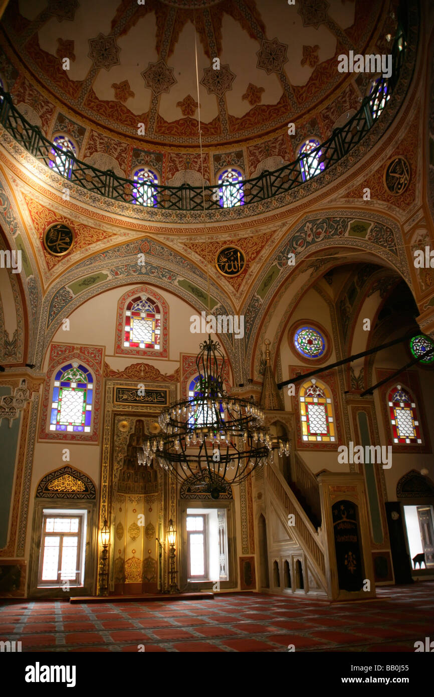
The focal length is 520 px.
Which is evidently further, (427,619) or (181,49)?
(181,49)

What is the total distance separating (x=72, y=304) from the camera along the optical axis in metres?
12.1

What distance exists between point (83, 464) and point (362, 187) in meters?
8.17

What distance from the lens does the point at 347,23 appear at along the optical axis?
36.9 feet

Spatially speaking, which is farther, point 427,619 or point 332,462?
point 332,462

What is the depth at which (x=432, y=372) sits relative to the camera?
591 inches

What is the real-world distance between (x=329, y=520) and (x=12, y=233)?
8.20 metres

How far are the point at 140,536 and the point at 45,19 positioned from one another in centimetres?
1130

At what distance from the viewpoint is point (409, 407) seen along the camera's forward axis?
14547 mm

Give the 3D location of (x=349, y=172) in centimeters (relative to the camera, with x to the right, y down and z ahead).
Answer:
(273, -363, 1073)

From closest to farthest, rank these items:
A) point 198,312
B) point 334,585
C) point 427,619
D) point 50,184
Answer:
point 427,619 < point 334,585 < point 50,184 < point 198,312

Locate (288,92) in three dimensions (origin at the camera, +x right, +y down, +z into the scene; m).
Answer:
(1.74, -6.25, 12.64)

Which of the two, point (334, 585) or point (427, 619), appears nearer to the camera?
point (427, 619)

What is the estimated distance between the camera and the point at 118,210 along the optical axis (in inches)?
484

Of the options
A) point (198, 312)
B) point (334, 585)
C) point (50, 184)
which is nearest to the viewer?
point (334, 585)

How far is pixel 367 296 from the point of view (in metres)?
13.4

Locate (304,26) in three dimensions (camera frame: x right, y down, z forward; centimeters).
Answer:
(199, -733, 1182)

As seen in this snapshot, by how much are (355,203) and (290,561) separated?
733 cm

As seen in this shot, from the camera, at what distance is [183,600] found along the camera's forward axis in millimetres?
9852

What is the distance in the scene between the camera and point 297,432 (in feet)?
42.1

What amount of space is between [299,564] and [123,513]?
155 inches

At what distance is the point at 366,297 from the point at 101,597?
9228mm
